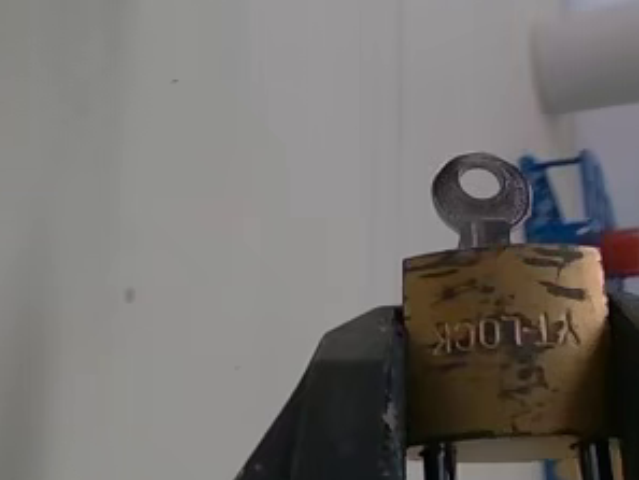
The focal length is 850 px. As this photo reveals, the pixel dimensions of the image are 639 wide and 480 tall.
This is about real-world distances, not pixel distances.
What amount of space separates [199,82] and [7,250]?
0.08 m

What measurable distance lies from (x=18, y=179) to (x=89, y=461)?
5.9 centimetres

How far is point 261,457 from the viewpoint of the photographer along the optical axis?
7.5 centimetres

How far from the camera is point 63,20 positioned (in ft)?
0.62

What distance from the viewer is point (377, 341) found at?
0.293 ft

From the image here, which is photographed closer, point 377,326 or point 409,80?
point 377,326

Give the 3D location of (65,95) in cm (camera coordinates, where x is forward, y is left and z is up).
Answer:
(18.7, 5.3, 3.0)

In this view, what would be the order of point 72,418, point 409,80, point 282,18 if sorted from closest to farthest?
point 72,418 → point 282,18 → point 409,80

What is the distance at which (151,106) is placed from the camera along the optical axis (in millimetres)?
212

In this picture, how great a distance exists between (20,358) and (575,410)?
115 millimetres

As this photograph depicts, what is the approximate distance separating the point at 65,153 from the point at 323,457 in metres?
0.13

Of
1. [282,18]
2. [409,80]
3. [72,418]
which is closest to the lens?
[72,418]

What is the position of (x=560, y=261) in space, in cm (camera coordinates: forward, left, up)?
(9.4, -2.8, -0.2)

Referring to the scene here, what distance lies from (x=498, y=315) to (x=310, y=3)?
0.23m

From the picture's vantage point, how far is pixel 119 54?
0.20 metres

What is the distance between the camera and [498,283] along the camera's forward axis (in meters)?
0.09

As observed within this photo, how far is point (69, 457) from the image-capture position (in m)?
0.17

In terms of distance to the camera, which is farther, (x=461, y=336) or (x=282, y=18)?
(x=282, y=18)

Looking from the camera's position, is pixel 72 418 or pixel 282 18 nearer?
pixel 72 418

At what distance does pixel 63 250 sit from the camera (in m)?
0.18

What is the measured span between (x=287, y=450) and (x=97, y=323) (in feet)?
0.40

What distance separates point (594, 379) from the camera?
0.09 meters

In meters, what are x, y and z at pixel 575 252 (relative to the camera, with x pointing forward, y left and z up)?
(0.095, -0.030, -0.002)
